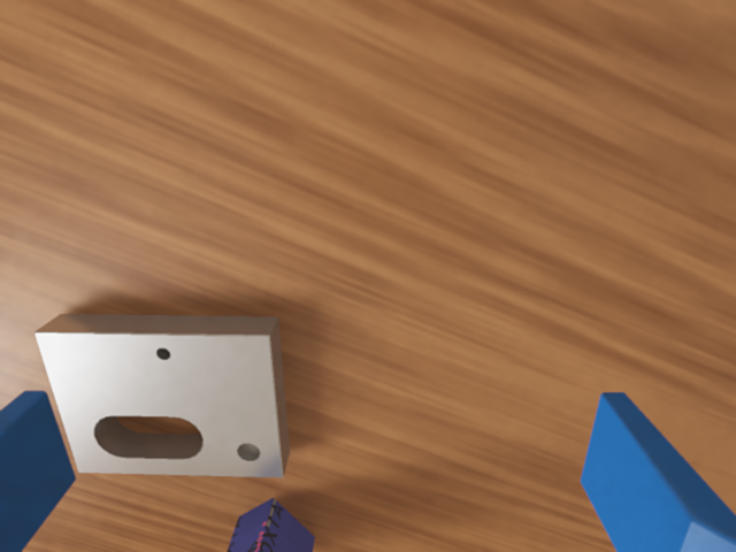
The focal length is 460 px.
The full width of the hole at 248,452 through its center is 0.010 meters.
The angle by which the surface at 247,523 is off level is 90°.
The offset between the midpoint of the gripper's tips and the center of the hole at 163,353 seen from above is 0.082 meters.
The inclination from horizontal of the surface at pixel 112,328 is 88°.
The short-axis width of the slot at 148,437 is 0.023 meters.
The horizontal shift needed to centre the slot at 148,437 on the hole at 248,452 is 0.044 meters.
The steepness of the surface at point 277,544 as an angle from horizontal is 90°.
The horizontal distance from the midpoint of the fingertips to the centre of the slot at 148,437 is 0.116 meters.
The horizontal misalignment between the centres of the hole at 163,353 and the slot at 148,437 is 0.045 meters.
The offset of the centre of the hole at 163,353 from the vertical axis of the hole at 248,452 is 0.057 meters.
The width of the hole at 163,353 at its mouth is 0.006 meters.
